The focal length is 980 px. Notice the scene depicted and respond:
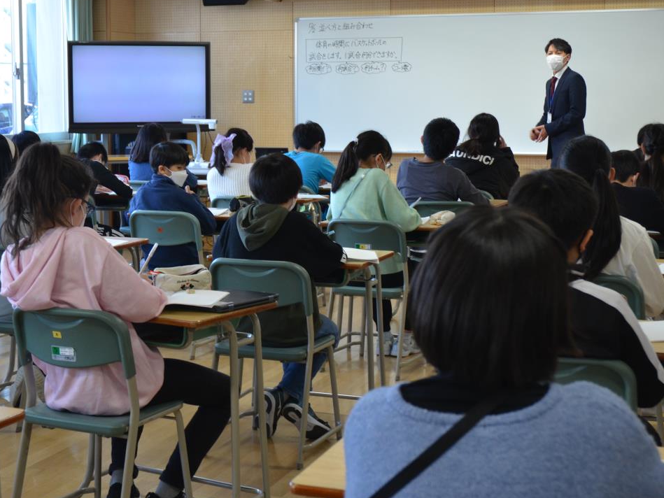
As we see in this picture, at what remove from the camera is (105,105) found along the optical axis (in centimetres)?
968

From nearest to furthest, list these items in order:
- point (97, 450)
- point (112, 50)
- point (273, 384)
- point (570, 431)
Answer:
point (570, 431) < point (97, 450) < point (273, 384) < point (112, 50)

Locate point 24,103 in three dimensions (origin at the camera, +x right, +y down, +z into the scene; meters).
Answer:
(-3.00, -1.42, 9.39)

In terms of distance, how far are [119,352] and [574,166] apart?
2007mm

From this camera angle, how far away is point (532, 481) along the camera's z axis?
118cm

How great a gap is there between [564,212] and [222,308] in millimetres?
1093

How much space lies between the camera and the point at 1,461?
3.69 metres

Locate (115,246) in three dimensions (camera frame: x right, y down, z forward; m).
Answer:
(-1.01, -0.01, 4.51)

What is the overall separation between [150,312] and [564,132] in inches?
196

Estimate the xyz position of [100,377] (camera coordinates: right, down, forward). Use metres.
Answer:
(-0.65, 0.36, 2.74)

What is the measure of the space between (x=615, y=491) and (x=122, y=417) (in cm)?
179

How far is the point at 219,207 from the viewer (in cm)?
620

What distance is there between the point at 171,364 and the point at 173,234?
2.16 meters

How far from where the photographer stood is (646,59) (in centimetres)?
895

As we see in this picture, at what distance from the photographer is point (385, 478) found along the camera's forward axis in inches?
48.6

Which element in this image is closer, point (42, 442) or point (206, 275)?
point (206, 275)

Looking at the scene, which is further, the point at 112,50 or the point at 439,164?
the point at 112,50

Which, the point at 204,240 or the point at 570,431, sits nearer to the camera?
the point at 570,431

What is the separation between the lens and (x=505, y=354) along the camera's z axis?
123cm

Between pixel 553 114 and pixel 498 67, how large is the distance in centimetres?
222

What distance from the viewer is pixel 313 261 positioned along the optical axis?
3.73 metres

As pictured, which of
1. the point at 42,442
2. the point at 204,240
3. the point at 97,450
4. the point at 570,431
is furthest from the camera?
the point at 204,240

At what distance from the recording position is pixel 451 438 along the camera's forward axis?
1177mm
